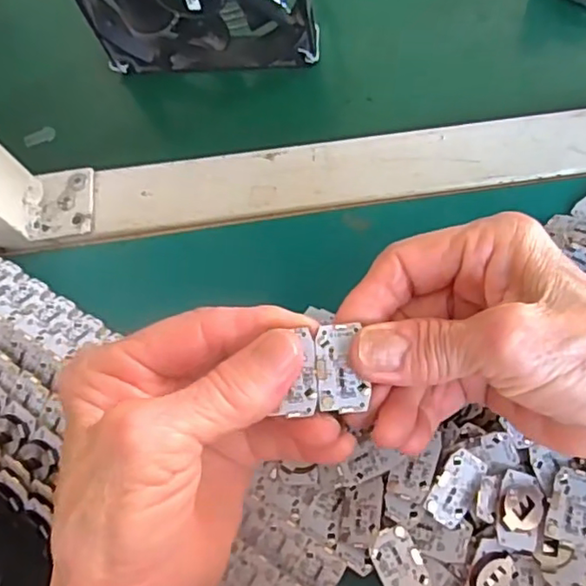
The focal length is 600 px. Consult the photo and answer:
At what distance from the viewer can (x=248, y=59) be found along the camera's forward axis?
14.57 inches

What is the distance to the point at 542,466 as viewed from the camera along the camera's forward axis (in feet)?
0.77

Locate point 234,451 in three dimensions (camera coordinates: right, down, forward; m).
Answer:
(-0.020, 0.059, 0.228)

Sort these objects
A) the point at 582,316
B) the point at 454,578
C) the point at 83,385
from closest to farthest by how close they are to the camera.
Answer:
the point at 582,316, the point at 83,385, the point at 454,578

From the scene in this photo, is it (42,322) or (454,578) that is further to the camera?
(42,322)

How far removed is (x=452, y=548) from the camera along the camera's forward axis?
0.758ft

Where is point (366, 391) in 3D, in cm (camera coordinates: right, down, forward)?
(2.5, 3.3, 20.0)

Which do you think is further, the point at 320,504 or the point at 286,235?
the point at 286,235

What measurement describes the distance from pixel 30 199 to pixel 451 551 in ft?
0.90

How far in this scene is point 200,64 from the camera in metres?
0.37

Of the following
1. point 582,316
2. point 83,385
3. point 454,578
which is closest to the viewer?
point 582,316

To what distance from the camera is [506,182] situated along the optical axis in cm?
31.1

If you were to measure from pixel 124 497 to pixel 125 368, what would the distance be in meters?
0.04

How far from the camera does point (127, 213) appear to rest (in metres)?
0.34

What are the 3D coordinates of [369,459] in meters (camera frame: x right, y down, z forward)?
(0.032, 0.069, 0.245)

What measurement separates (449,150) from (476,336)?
173 mm

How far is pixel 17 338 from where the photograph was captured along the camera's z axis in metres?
0.30

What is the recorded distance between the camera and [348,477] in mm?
246

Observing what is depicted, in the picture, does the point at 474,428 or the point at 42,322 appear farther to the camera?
the point at 42,322

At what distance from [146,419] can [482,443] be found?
13.4 cm

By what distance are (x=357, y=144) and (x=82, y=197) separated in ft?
0.49

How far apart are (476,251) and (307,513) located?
0.13 meters

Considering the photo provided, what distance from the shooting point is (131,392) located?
0.674 feet
